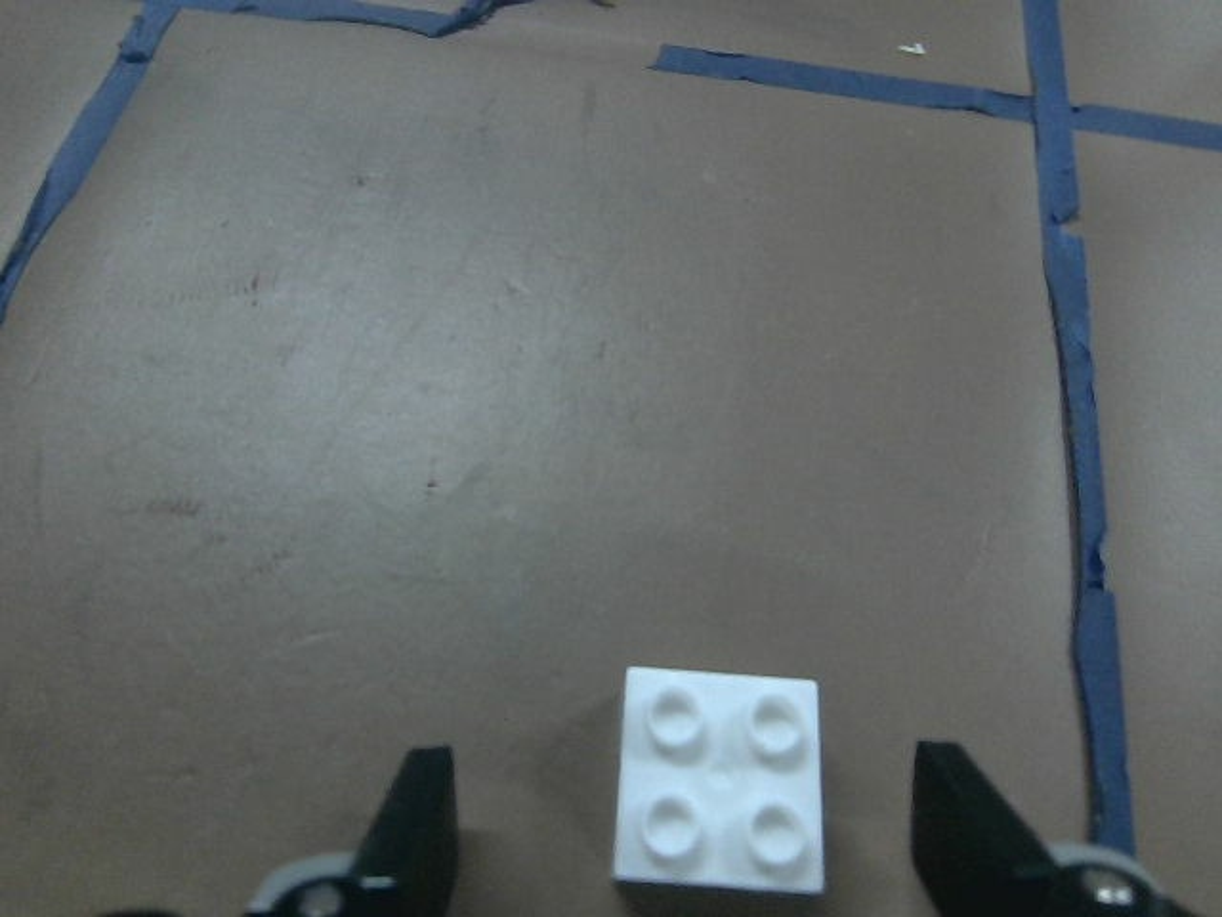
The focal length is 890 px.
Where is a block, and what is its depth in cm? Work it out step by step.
Pixel: (718, 749)
Edge pixels: (621, 773), (819, 787)
Apparent span = √((819 − 621)² + (787 − 773)²) = 198 px
Actual span ≈ 3.1 cm
Depth = focal length × actual span / apparent span = 890 × 3.1 / 198 = 13.9 cm
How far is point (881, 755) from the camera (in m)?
0.162
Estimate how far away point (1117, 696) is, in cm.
16.8
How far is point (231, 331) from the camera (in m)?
0.197
